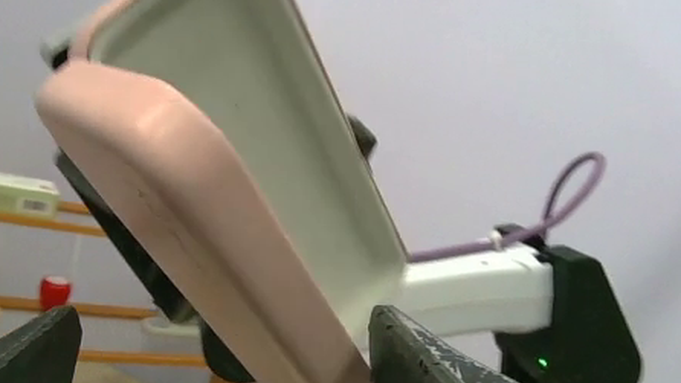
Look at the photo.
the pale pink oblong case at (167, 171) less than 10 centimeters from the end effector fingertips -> Yep
